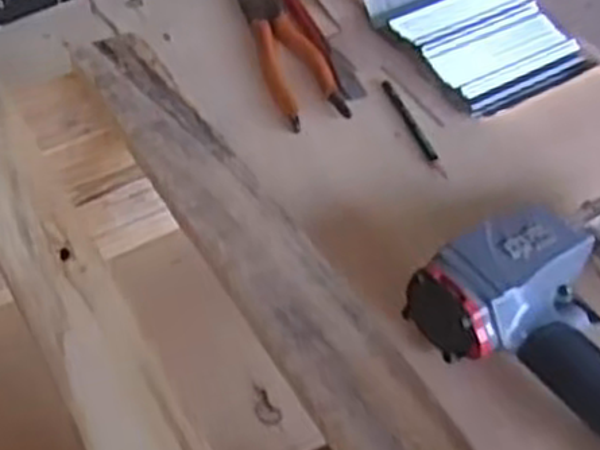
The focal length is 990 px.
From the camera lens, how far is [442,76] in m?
0.78

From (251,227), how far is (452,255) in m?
0.15

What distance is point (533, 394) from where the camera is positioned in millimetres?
618

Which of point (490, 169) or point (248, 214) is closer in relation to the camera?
point (248, 214)

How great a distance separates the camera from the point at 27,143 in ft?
1.81

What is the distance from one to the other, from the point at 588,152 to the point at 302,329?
352 millimetres

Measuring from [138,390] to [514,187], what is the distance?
1.240ft

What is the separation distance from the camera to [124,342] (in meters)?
0.48

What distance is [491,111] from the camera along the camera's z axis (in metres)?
0.77

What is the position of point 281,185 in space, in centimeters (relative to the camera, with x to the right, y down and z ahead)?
(-1.4, -3.0, 74.5)

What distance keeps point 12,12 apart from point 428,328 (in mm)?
450

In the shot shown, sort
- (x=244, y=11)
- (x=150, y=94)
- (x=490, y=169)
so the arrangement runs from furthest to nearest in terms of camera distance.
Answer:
(x=244, y=11)
(x=490, y=169)
(x=150, y=94)

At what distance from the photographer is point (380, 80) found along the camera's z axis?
2.607ft

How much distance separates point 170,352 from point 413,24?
0.34 meters

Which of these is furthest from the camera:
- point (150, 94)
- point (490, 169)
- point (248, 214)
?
point (490, 169)

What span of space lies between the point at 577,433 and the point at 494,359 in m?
0.06

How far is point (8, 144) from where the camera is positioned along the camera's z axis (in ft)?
1.81

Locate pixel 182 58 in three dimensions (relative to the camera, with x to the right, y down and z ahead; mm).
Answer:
(-97, -138, 815)

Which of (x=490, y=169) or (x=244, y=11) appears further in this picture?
(x=244, y=11)

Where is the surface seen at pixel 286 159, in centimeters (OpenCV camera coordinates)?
(-1.0, -4.9, 75.0)

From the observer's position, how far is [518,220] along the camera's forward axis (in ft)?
2.10

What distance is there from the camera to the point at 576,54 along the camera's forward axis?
31.73 inches

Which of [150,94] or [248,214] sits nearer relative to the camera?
[248,214]
